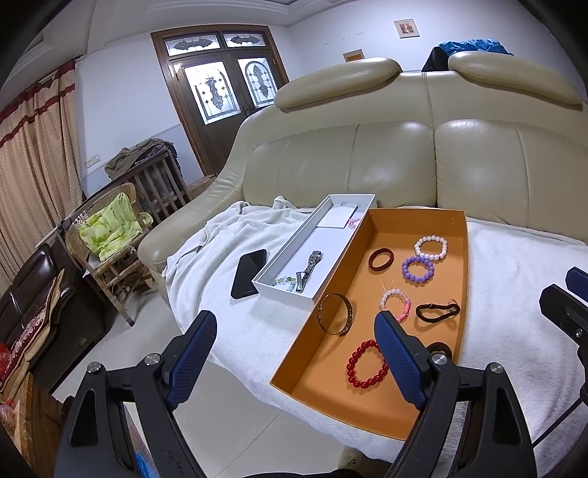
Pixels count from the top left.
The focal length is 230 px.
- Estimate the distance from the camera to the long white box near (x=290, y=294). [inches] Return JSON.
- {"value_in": 14.2}
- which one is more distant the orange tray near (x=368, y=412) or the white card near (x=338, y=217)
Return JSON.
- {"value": "white card"}
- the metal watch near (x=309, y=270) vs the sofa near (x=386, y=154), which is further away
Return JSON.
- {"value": "sofa"}
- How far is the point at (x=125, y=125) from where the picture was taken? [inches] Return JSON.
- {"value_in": 66.3}
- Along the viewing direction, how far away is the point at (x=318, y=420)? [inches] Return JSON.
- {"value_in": 9.7}
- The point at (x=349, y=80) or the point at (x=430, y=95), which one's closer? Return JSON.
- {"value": "point at (x=430, y=95)"}
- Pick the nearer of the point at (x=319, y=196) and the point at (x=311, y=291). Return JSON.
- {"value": "point at (x=311, y=291)"}
